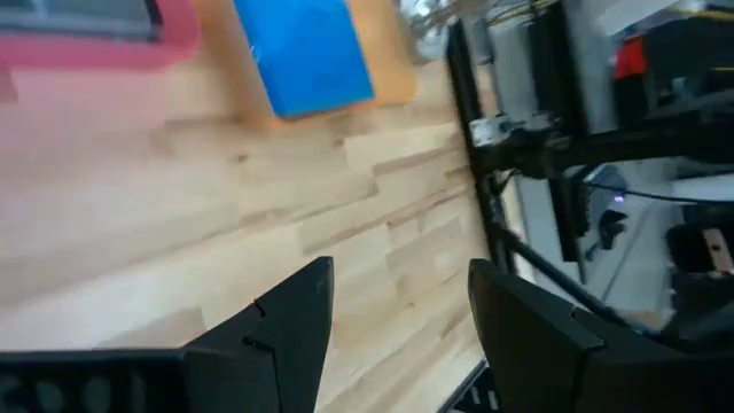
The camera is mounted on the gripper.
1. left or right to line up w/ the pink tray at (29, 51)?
Going by the photo, left.
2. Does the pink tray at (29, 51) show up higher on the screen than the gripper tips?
Yes.
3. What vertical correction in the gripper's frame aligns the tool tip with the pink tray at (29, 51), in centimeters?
Go 7.3 cm up.
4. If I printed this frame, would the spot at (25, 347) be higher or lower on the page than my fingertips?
The spot at (25, 347) is lower in the frame.
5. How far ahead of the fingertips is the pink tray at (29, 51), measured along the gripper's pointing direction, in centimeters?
Close to 20.2 cm.
